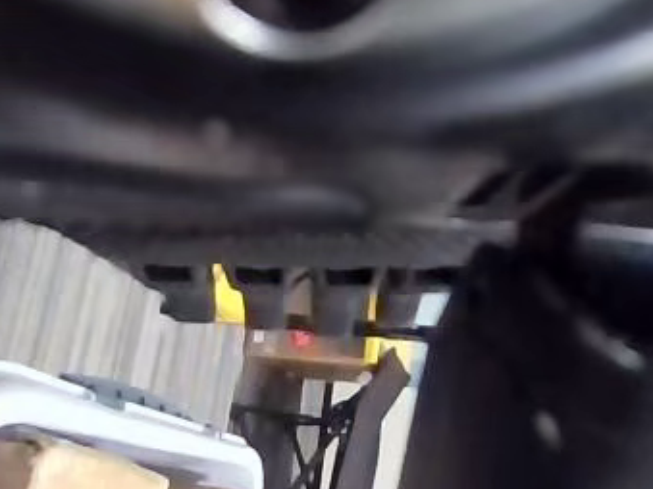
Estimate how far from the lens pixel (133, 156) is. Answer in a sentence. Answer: I'd estimate 2.0 inches.
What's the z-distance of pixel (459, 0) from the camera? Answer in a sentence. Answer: It's roughly 1.8 inches from the lens.
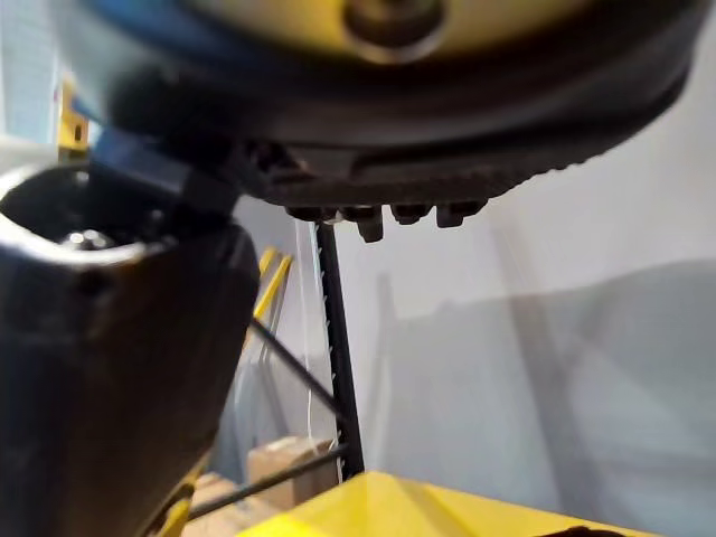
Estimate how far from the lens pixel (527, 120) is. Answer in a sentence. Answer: I'd estimate 2.1 inches.
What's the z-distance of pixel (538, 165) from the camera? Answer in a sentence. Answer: It's roughly 2.4 inches from the lens.
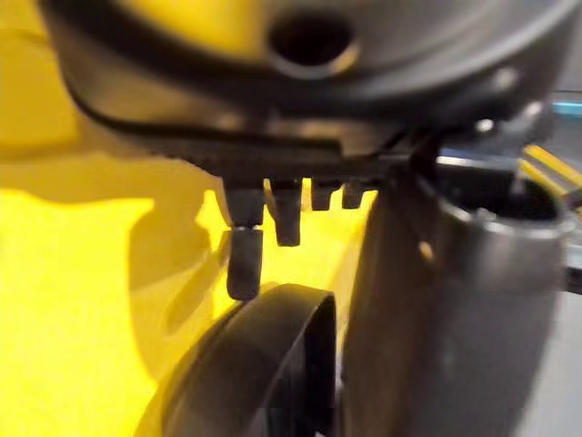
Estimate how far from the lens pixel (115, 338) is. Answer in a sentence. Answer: I'd estimate 3.7 inches.
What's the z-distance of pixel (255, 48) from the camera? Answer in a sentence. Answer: It's roughly 1.6 inches from the lens.
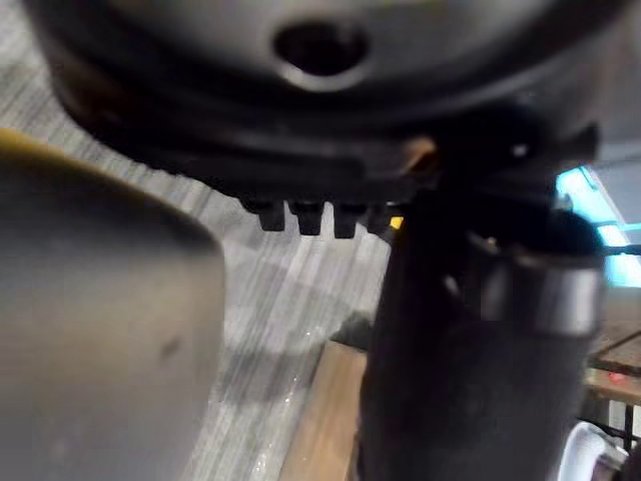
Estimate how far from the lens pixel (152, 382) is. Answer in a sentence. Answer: I'd estimate 2.9 inches.
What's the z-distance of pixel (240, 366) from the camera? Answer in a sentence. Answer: It's roughly 26.4 inches from the lens.
